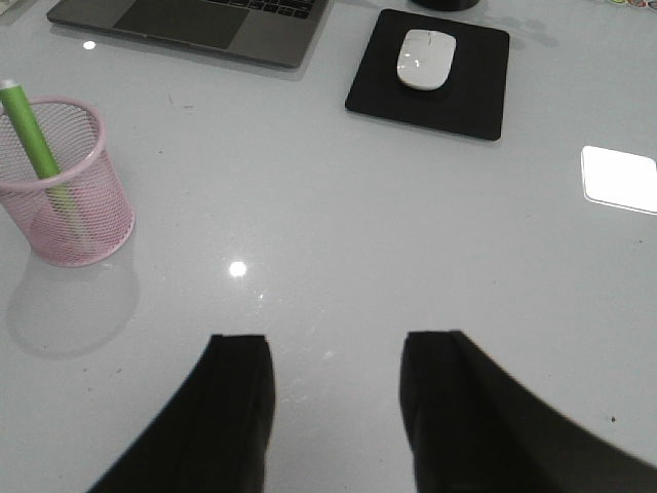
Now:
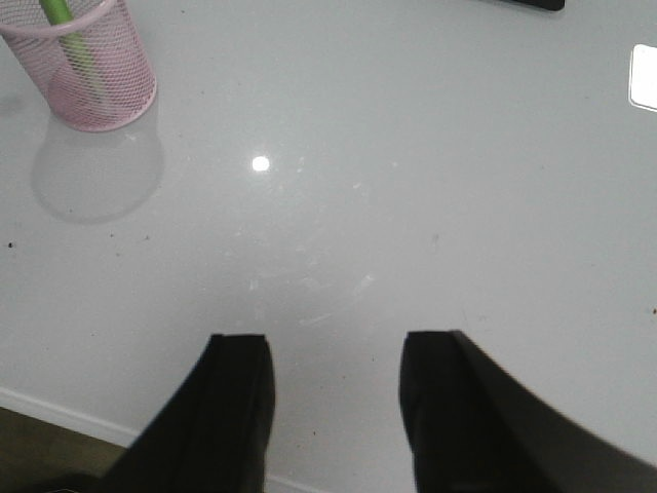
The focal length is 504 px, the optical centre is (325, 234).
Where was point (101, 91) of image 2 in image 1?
[81, 231]
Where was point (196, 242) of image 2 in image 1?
[169, 371]
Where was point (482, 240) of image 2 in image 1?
hidden
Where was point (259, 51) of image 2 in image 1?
[230, 185]
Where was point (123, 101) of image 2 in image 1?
[102, 237]
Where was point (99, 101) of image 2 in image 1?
[78, 239]
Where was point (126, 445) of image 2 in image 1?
out of view
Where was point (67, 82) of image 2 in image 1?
[49, 225]
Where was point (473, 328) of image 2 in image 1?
hidden
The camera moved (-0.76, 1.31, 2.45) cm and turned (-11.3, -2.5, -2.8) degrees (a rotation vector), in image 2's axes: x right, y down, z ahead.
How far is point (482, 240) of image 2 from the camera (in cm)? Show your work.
Same point in image 1: hidden, so can't triangulate
Depth by eye ≈ 35.4 cm
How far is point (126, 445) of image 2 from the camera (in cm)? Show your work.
Same point in image 1: out of view, so can't triangulate
Depth by eye ≈ 29.0 cm
